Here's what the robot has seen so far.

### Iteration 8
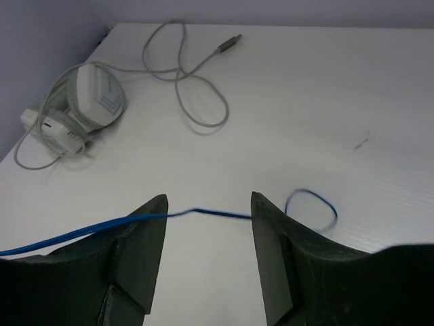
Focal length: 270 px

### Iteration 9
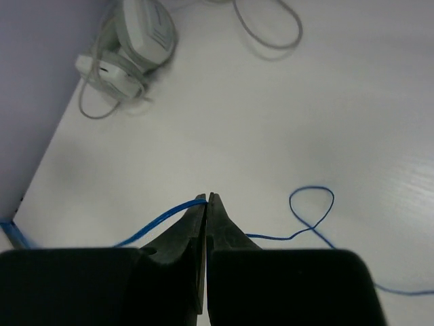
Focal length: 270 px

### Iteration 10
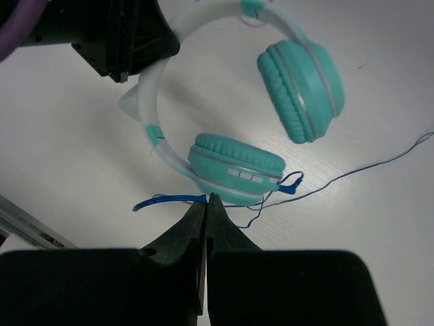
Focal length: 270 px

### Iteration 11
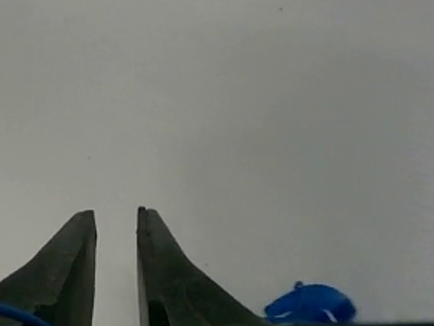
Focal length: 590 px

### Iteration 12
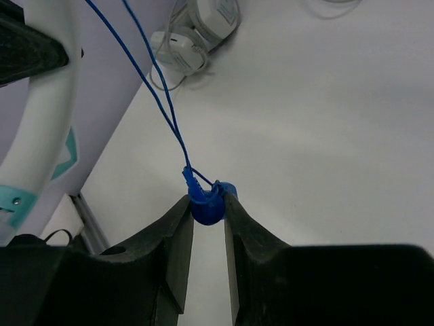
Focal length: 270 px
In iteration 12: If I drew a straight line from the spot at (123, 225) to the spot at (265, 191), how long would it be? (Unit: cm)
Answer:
29.0 centimetres.
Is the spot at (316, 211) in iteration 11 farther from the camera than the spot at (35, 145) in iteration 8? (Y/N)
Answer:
N.
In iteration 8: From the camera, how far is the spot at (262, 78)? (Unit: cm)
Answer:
40.3 centimetres.
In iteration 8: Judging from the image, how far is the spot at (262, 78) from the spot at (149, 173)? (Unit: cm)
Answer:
22.0 centimetres.
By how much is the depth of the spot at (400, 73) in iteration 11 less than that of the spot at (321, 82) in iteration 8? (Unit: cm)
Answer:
16.6 centimetres.
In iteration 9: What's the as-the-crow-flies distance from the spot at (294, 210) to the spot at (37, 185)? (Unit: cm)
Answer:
56.0 centimetres.
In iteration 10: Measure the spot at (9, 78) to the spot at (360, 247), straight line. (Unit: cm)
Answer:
63.6 centimetres.
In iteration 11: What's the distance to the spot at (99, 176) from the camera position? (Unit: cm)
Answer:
22.6 centimetres.
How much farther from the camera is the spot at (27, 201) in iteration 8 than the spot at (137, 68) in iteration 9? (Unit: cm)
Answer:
6.5 centimetres.
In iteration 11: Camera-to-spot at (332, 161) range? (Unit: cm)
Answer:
19.3 centimetres.
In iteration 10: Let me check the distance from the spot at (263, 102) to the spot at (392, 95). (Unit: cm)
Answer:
22.4 centimetres.
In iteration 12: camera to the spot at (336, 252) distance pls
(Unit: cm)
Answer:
3.3 centimetres.
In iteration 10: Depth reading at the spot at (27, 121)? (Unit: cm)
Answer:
43.2 centimetres.
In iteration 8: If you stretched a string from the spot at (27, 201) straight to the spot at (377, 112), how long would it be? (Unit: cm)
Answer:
56.8 centimetres.
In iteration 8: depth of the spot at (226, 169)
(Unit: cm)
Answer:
35.0 centimetres.
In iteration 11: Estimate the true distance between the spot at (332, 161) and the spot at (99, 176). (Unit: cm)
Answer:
8.9 centimetres.
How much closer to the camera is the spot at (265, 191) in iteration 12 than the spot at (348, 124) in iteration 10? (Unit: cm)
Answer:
13.7 centimetres.
